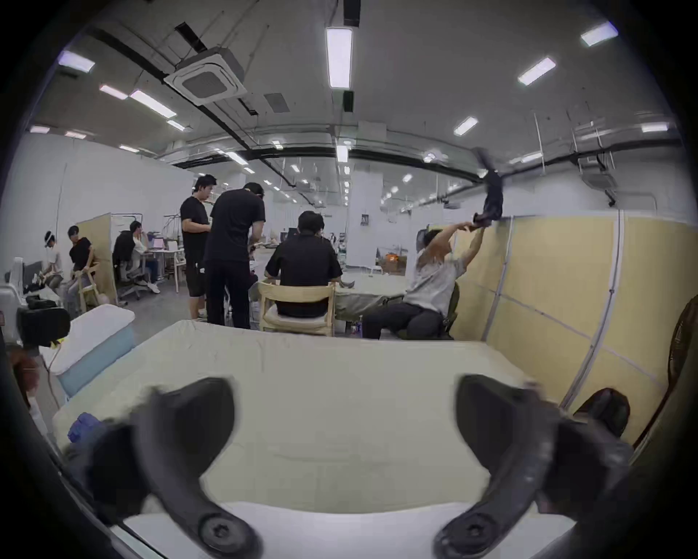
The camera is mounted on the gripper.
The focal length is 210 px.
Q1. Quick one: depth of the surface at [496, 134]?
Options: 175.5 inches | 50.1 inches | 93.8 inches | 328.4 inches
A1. 175.5 inches

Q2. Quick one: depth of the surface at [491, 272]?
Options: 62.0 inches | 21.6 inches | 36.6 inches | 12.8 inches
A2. 62.0 inches

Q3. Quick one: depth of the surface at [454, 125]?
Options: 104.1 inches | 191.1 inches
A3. 191.1 inches

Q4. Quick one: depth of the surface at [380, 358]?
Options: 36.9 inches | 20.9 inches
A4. 36.9 inches

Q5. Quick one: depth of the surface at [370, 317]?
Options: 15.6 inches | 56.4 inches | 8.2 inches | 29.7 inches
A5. 56.4 inches

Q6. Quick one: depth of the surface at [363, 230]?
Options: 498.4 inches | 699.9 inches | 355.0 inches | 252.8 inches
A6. 252.8 inches

